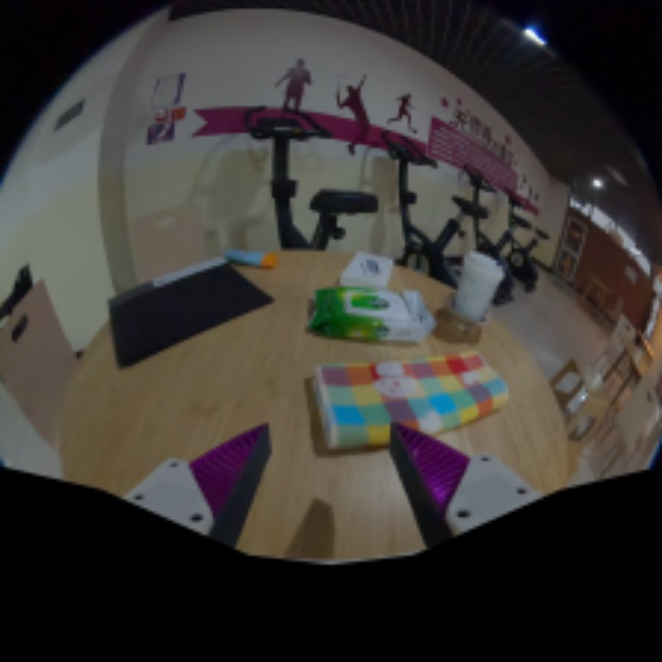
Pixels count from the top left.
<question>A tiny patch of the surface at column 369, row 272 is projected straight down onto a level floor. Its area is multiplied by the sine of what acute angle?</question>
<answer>86 degrees.</answer>
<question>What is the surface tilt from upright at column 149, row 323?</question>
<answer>86 degrees.</answer>
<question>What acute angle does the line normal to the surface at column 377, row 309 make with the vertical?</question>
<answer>5 degrees.</answer>
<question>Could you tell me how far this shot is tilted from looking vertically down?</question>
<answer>53 degrees.</answer>
